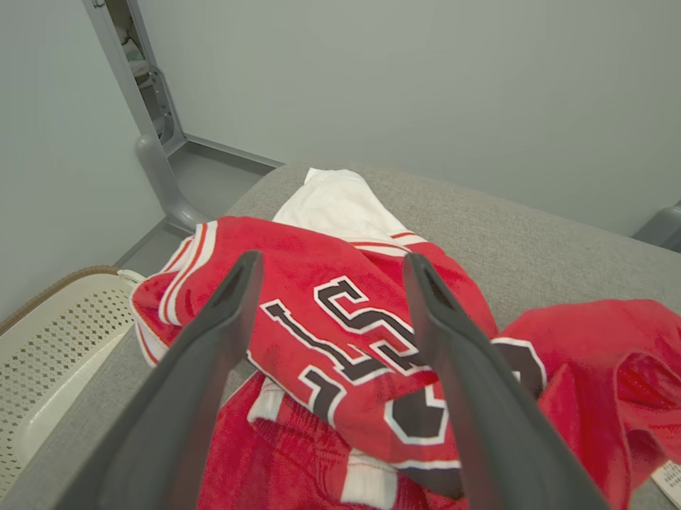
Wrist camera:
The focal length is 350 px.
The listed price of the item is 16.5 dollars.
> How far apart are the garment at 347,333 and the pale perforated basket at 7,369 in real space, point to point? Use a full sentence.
The direct distance between the garment at 347,333 and the pale perforated basket at 7,369 works out to 571 mm.
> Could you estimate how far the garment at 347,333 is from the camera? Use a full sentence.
Relative to the camera, the garment at 347,333 sits at a depth of 162 mm.
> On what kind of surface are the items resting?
The items are resting on a flat grey surface with a finely speckled texture.
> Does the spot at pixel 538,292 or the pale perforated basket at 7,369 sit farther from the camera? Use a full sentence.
As for the spot at pixel 538,292 and the pale perforated basket at 7,369, the farther away is the pale perforated basket at 7,369.
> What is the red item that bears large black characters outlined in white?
It is a red garment, resembling a sports jersey, with black lettering outlined in white.
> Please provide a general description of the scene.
Several crumpled pieces of fabric, mostly red with some white, lie in a pile on a grey surface. A pale perforated container stands at the left, and plain light grey panels rise behind the surface. Two dark, blurred gripper fingers extend into the foreground.
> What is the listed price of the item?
The listed price of the item is 16.5 dollars.
